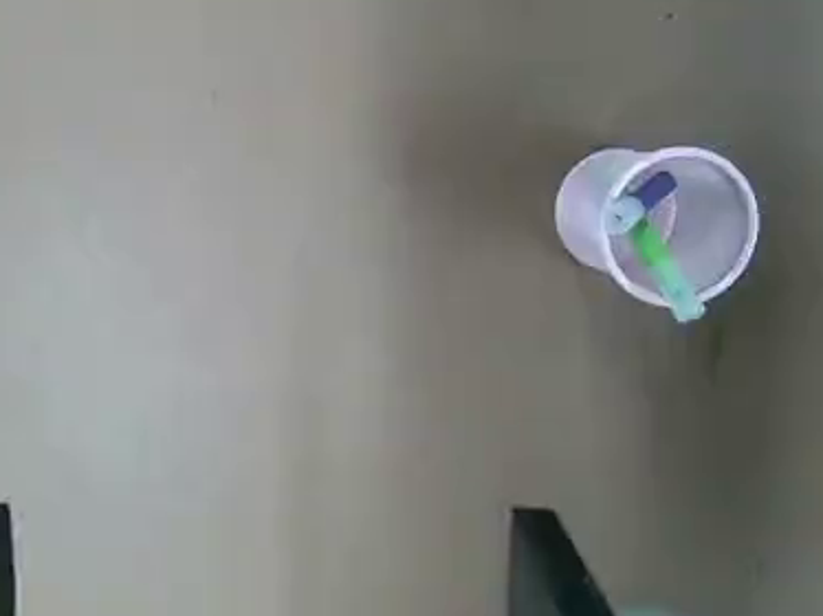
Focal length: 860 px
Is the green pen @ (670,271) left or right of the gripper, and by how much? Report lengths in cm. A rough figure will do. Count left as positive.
-20
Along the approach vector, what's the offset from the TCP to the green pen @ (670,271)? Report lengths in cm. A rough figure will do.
32
